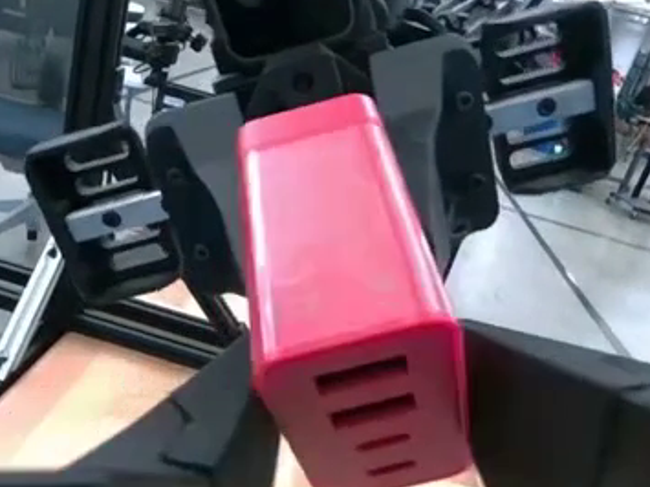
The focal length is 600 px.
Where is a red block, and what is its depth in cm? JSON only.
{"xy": [352, 324], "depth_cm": 7.6}
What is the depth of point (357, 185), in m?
0.094
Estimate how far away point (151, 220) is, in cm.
19.8
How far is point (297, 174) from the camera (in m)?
0.098
